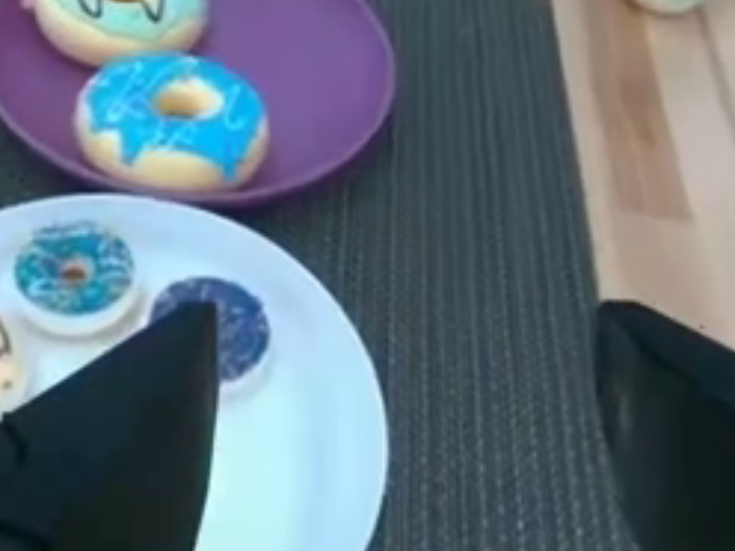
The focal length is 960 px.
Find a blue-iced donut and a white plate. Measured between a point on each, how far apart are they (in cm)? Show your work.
Blue-iced donut: pixel (72, 274), depth ≈ 36.8 cm
White plate: pixel (297, 481), depth ≈ 33.9 cm
Difference in the image plane ≈ 11.2 cm
Depth difference = 36.8 - 33.9 = 2.9 cm
Distance = √(difference in the image plane² + depth difference²) = √(11.2² + 2.9²) = 11.6 cm
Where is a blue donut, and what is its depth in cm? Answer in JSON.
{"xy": [244, 333], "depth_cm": 36.3}
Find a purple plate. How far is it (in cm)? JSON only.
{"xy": [297, 31], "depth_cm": 51.1}
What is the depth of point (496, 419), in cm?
37.8
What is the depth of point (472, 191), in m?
0.462
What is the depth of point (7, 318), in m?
0.360
